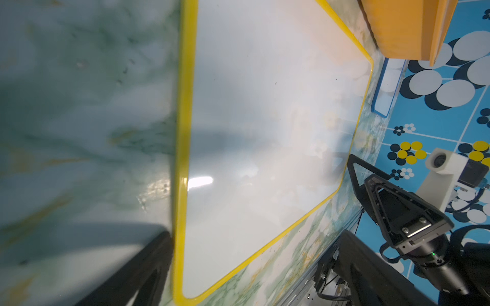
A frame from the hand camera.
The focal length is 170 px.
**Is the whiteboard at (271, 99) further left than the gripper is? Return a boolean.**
False

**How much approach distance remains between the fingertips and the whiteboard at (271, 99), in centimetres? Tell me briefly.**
The approach depth from the fingertips to the whiteboard at (271, 99) is about 6.7 cm.

